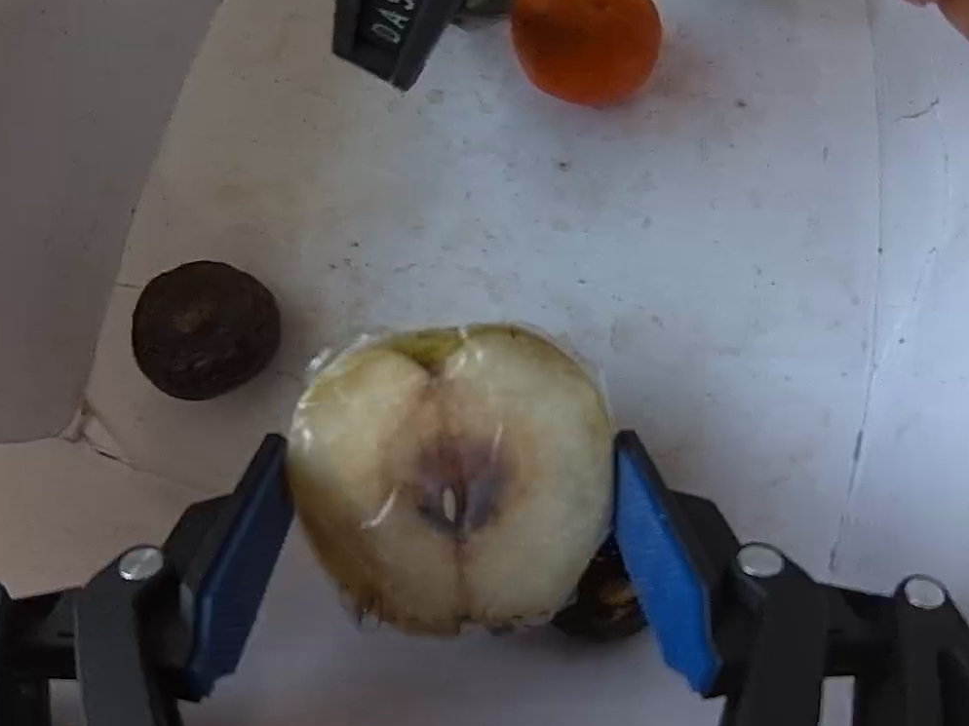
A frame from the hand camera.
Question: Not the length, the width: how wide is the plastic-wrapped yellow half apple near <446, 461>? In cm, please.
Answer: 5.7

